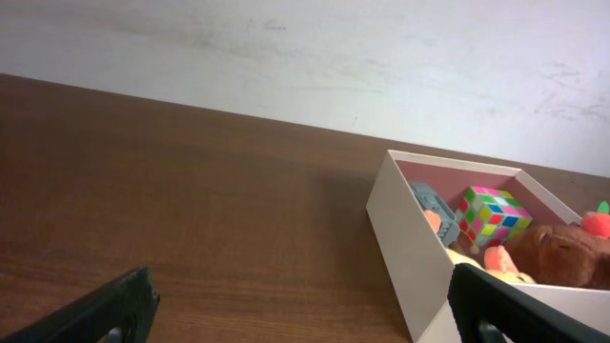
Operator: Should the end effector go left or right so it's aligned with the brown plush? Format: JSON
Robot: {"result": "right"}
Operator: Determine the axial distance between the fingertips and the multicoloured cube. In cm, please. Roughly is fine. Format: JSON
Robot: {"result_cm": 24}
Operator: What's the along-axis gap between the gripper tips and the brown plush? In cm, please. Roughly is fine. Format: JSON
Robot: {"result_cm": 14}
